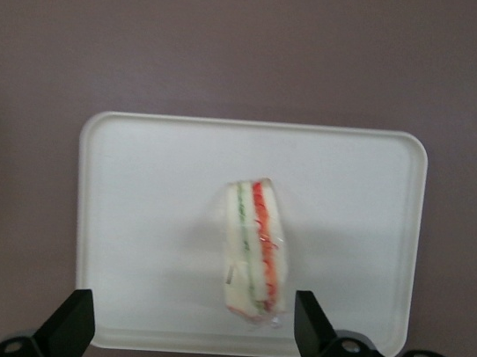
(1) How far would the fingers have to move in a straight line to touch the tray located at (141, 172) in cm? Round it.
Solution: 24 centimetres.
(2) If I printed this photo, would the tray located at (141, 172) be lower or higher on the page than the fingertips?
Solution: Higher.
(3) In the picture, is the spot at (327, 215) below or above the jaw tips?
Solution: Above.
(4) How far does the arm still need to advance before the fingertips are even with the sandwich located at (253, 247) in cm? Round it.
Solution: 21 centimetres.
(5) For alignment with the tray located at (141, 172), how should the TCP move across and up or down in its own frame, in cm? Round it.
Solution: 8 centimetres left; 3 centimetres up.
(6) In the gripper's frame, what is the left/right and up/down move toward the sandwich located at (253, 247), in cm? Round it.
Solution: 5 centimetres right; 5 centimetres down.
